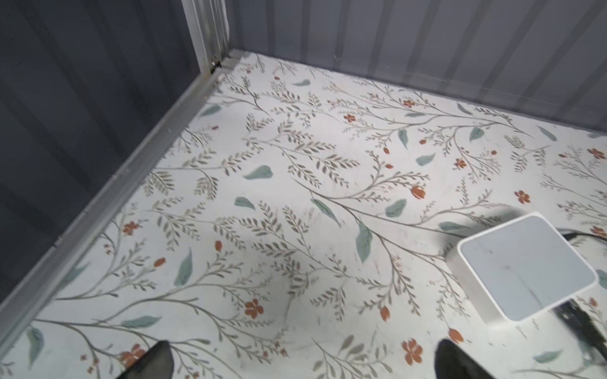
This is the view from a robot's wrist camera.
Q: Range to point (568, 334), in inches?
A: 8.4 in.
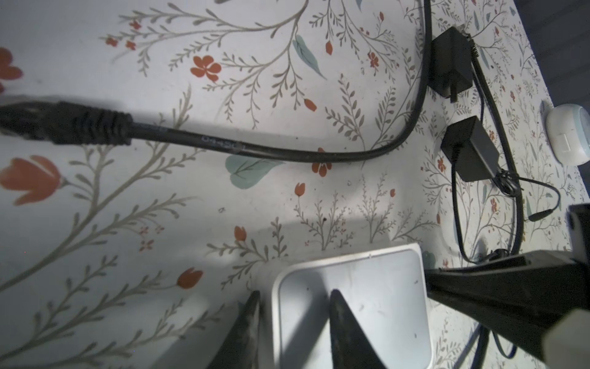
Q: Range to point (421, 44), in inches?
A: 8.6 in.
